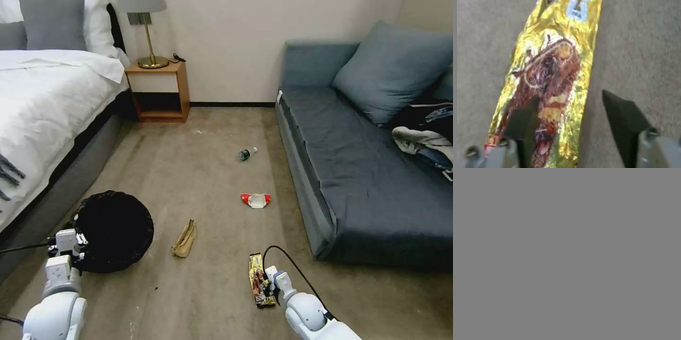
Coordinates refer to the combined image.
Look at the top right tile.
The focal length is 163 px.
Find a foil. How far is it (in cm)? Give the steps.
Position in the image: (556, 51)
Endpoints: (505, 79), (587, 91)
Span in the image = sqrt((587 - 505)^2 + (91 - 79)^2) = 83 px
Real span ≈ 6.9 cm
Depth = focal length * real span / span in the image = 163 * 6.9 / 83 = 13.6 cm
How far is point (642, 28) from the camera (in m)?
0.169
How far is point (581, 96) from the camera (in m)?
0.132
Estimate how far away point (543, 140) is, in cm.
12.5
